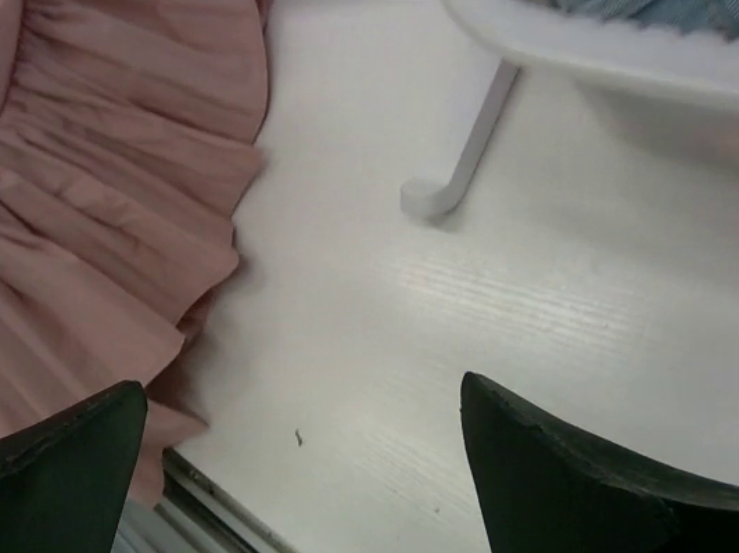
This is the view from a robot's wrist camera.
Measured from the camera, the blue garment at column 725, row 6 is 0.17 metres away.
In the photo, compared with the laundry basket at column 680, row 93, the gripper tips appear lower.
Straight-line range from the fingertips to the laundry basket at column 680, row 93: 0.13 metres.
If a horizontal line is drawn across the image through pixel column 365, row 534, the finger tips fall above it.
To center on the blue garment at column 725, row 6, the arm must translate right.
